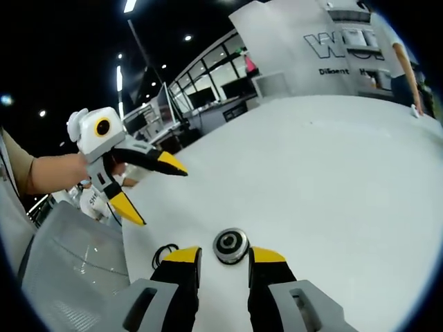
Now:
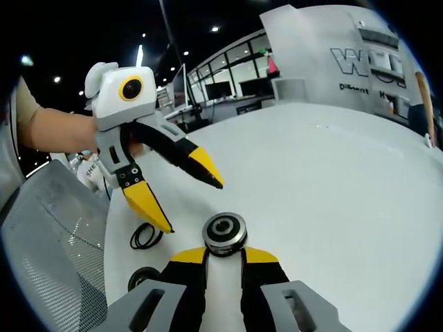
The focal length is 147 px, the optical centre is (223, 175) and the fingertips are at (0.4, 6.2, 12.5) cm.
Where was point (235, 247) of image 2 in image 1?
[241, 256]
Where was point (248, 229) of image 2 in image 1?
[249, 238]
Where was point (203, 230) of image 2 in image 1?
[213, 245]
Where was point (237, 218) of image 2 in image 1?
[239, 232]
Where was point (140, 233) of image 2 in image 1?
[159, 254]
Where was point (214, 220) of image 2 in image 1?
[221, 236]
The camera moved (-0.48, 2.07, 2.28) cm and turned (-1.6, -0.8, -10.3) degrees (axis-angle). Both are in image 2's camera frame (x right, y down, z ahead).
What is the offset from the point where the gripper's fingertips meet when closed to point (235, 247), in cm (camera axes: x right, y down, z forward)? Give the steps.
In image 1: (241, 256)
Lens distortion: too large to triangulate
Estimated depth ≈ 11.9 cm
Right of the camera ≈ 1.1 cm
Down from the camera ≈ 6.4 cm
From the fingertips = (right, down, depth) − fingertips = (1.1, 6.4, 11.9) − (0.4, 6.2, 12.5) = (0.7, 0.2, -0.6) cm
Would the fingertips close on that exact spot? yes
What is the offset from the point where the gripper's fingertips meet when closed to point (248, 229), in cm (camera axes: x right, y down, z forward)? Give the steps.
In image 1: (249, 238)
Lens distortion: small
With the camera's turn undone = (249, 238) rotated by (1.6, 0.8, 10.3) degrees = (240, 237)
Disparity in x = 240 − 248 = -8 px, too small to triangulate
Estimated depth ≈ 14.5 cm
Right of the camera ≈ 2.6 cm
Down from the camera ≈ 5.6 cm
From the fingertips = (right, down, depth) − fingertips = (2.6, 5.6, 14.5) − (0.4, 6.2, 12.5) = (2.2, -0.6, 2.0) cm
Would the fingertips close on that exact spot? no
